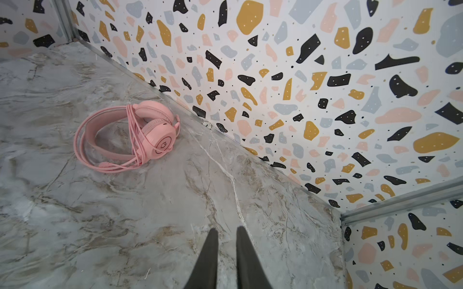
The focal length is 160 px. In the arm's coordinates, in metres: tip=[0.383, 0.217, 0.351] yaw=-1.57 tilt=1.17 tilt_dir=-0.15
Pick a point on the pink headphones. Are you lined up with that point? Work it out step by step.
Pink headphones: pixel (153, 136)
Where the gripper would land, going straight down: (170, 270)
Error right in the image ≈ -0.096 m
Error up in the image ≈ 0.232 m
Image right, in the arm's axes = (cos(yaw), sin(yaw)) = (cos(-1.57), sin(-1.57)) = (0.001, -1.000)
Image up, in the arm's axes = (-sin(yaw), cos(yaw)) = (1.000, 0.001)
Move = error right * image right + error up * image up = -0.096 * (0.001, -1.000) + 0.232 * (1.000, 0.001) = (0.232, 0.096) m
Goal = tip + move = (0.383, 0.217) + (0.232, 0.096) = (0.615, 0.313) m
Length of the move = sqrt(0.232^2 + 0.096^2) = 0.251 m
Lined up (within 0.02 m)? 0.251 >= 0.02, so no
